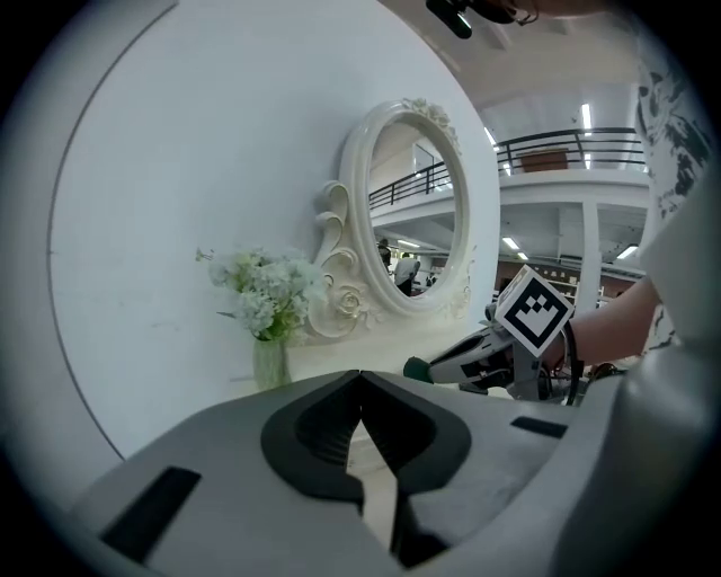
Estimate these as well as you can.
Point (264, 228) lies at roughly 290 millimetres from the camera.
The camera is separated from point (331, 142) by 314 millimetres.
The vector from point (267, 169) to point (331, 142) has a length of 160 millimetres.
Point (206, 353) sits 258 millimetres from the camera.
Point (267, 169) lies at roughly 266 millimetres from the camera.
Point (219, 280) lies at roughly 171 millimetres from the camera.
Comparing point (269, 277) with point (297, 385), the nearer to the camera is point (297, 385).
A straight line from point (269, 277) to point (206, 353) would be 262 millimetres long.
